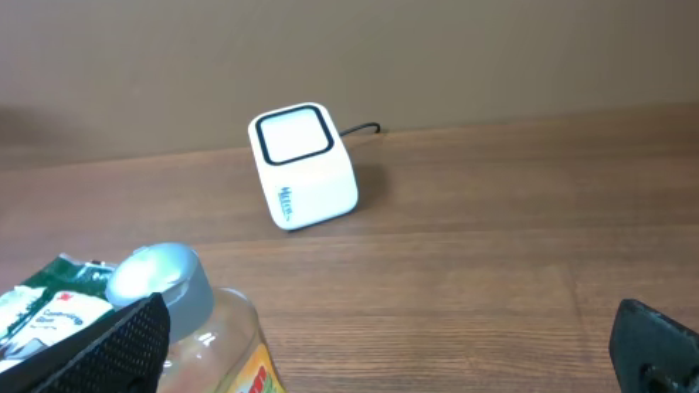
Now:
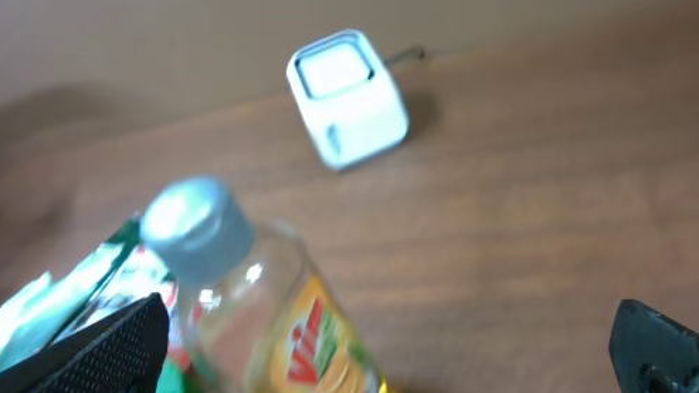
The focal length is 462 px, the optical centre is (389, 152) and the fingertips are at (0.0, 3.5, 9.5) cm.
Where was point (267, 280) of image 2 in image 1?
[220, 346]
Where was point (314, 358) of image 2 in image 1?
out of view
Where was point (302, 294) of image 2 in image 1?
[250, 361]
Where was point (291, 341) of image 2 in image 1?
out of view
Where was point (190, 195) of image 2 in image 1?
[162, 258]
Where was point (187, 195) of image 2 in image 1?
[159, 258]
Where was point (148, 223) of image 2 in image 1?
[116, 281]
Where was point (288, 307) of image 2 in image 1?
[236, 373]
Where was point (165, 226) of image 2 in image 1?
[133, 286]
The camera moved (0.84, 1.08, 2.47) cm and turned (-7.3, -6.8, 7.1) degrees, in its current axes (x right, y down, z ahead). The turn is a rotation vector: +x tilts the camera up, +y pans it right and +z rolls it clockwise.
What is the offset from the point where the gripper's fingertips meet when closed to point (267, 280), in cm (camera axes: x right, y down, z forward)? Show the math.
Same point in image 1: (220, 346)
Lens distortion: small
Corrected for the turn = (220, 346) rotated by (7.3, 6.8, -7.1) degrees = (305, 290)
Disparity in x = 305 - 267 = 38 px
Pixels from centre = 305 - 389 = -84 px
Depth = (focal length * move right - pixels from centre * move ahead) / disparity = (462 * 0.84 - (-84) * 2.47) / 38 = (388.08 - (-207.48)) / 38 = 595.56 / 38 = 15.7 cm
Right of the camera = (x - centre x) * depth / focal length = (267 - 389) * 15.7 / 462 = -4.1 cm
Down from the camera = (y - centre y) * depth / focal length = (280 - 152) * 15.7 / 462 = 4.3 cm
From the fingertips = (right, down, depth) - fingertips = (-4.1, 4.3, 15.7) - (0.0, 3.5, 9.5) = (-4.1, 0.8, 6.2) cm
Between the fingers? no
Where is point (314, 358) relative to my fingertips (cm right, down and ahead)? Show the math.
Same point in image 1: out of view, so can't triangulate
Depth ≈ 17.5 cm
Right of the camera = (x - centre x) * depth / focal length = (314 - 389) * 17.5 / 462 = -2.8 cm
Down from the camera = (y - centre y) * depth / focal length = (358 - 152) * 17.5 / 462 = 7.8 cm
From the fingertips = (right, down, depth) - fingertips = (-2.8, 7.8, 17.5) - (0.0, 3.5, 9.5) = (-2.8, 4.3, 8.0) cm
Between the fingers? no
